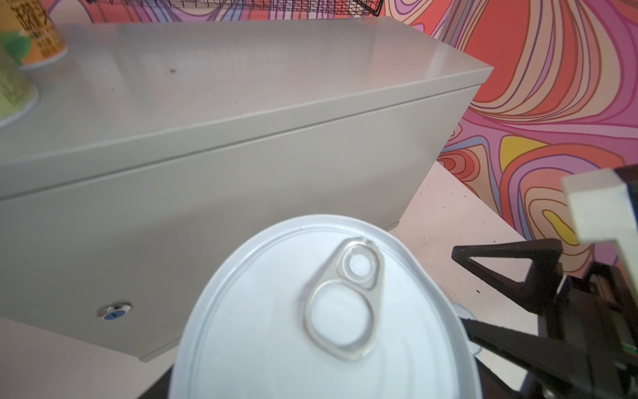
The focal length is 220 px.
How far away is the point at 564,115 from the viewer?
0.50 metres

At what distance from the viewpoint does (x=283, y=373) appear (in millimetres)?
62

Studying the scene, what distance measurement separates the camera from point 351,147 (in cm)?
25.0

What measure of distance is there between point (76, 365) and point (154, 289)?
0.25 metres

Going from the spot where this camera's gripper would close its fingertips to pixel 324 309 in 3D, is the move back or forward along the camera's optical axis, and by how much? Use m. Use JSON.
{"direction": "back", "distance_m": 0.020}

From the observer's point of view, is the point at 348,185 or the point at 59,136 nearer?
the point at 59,136

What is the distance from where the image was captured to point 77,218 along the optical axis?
5.87 inches

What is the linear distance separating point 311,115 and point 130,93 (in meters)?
0.13

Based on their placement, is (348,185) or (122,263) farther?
(348,185)

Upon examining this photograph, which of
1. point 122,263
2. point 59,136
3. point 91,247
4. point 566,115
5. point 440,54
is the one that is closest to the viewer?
point 59,136

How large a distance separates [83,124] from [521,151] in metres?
0.81

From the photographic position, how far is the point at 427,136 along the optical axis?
1.065 feet

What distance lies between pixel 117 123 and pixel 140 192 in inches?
1.75

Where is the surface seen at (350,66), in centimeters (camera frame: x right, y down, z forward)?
(3.1, -12.9, 23.9)

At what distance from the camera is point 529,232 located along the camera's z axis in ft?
2.03

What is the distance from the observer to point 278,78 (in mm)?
203

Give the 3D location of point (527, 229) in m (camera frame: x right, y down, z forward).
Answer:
(0.576, 0.088, 0.621)

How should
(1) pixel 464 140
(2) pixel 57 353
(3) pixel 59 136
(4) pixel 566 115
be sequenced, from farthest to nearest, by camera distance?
(1) pixel 464 140 → (4) pixel 566 115 → (2) pixel 57 353 → (3) pixel 59 136

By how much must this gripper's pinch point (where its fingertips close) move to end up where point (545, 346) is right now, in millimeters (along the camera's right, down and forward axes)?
(120, 25, 25)

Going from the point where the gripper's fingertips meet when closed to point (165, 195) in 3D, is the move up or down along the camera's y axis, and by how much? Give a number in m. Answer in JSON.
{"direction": "up", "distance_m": 0.051}

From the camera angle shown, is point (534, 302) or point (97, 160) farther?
point (534, 302)

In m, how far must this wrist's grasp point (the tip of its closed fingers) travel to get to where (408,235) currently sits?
0.50

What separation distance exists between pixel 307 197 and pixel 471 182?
68.2cm

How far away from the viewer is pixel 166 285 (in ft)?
0.81

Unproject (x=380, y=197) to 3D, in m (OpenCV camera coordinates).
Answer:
(0.103, 0.003, 0.386)

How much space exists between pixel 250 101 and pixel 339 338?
6.40 inches

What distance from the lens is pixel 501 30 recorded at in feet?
1.82
